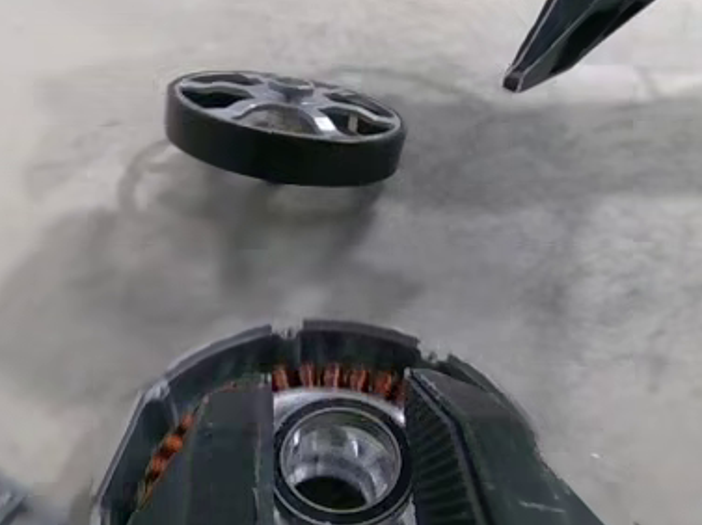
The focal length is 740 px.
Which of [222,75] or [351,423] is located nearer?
[351,423]

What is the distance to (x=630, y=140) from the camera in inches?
11.44

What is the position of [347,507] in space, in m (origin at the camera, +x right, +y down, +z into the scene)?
(-0.001, 0.050, 0.146)

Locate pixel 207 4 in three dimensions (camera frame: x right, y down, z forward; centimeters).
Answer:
(-7.1, -12.6, 36.4)

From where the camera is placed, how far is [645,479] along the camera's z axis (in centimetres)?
18.2

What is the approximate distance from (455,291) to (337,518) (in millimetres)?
102

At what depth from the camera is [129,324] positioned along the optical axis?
21.2cm

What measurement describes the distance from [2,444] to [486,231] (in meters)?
0.162

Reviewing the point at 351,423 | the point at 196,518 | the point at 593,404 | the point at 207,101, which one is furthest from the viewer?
the point at 207,101

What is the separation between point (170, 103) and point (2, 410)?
4.33 inches

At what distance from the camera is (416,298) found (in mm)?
226

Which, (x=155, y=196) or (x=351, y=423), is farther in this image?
(x=155, y=196)

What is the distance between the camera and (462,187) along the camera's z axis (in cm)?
26.6

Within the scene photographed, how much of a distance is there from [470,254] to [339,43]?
0.465ft

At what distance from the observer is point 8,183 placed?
253 millimetres

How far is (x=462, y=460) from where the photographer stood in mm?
74

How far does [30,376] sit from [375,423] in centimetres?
10.1

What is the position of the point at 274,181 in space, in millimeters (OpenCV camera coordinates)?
(-24, -25, 229)

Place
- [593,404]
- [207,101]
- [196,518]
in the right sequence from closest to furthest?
[196,518] < [593,404] < [207,101]

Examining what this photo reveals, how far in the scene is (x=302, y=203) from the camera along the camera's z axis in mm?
256

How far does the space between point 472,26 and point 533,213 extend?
13.2 centimetres

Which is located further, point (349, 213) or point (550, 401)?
point (349, 213)

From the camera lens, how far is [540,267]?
0.781 feet
